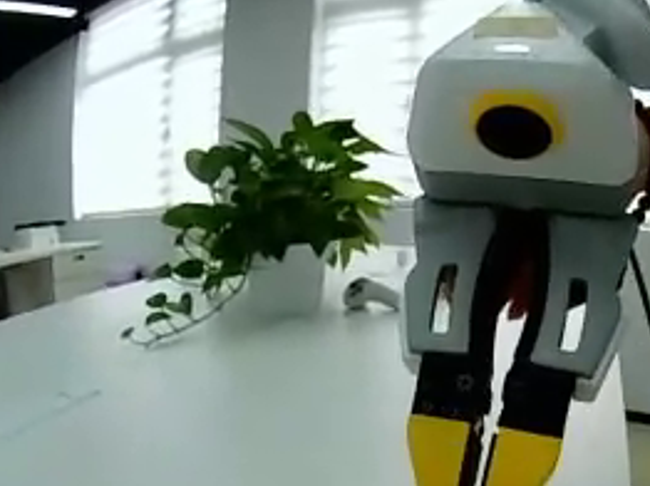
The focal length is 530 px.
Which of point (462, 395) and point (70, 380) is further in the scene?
point (70, 380)

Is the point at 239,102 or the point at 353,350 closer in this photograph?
the point at 353,350

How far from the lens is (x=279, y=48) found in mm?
2911

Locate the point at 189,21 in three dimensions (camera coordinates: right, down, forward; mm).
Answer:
(-964, -1589, 3390)

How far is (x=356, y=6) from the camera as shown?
2719 millimetres

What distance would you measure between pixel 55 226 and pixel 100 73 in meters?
1.319

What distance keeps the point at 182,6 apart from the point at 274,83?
1.200 m

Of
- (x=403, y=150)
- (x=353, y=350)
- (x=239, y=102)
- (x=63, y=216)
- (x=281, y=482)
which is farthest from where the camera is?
(x=63, y=216)

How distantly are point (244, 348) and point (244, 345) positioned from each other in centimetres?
1.1

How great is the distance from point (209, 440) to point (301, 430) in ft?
0.286

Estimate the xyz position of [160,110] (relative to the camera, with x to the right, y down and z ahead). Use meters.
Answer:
(-1.170, -0.982, 3.553)

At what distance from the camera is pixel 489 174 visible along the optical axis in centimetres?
16.7

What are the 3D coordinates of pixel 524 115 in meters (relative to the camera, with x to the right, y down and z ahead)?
(0.055, -0.039, 0.141)

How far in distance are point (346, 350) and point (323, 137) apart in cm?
38.1

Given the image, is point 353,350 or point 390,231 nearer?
point 353,350

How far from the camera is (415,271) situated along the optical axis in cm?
18.5

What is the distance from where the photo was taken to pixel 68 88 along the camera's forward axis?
13.487ft

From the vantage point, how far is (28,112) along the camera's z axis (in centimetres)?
445.6

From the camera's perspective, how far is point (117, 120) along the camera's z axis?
379.9cm

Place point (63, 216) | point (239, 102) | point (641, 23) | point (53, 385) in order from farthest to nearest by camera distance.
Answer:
1. point (63, 216)
2. point (239, 102)
3. point (53, 385)
4. point (641, 23)

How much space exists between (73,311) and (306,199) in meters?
0.591

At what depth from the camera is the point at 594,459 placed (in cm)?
37.7

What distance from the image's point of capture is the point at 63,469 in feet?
1.277
